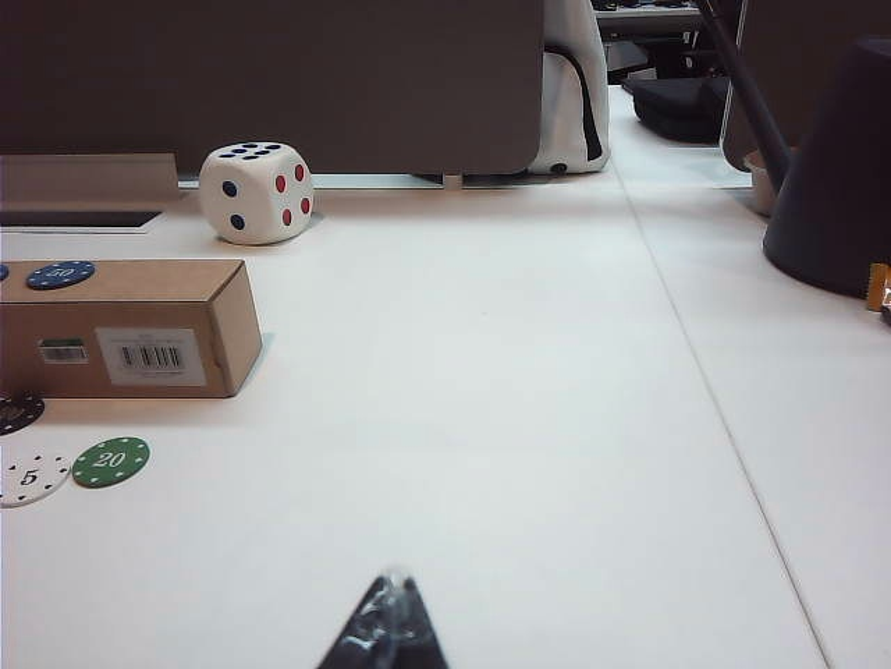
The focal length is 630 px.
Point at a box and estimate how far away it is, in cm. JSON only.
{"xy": [149, 328], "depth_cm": 37.6}
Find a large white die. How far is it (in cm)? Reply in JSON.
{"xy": [255, 184], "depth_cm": 58.5}
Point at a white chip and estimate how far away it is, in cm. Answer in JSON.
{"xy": [35, 474], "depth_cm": 33.8}
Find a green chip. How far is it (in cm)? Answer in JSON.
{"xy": [113, 460], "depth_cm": 34.6}
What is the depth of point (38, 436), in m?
0.368
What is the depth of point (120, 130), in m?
0.751
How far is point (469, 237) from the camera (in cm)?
62.2
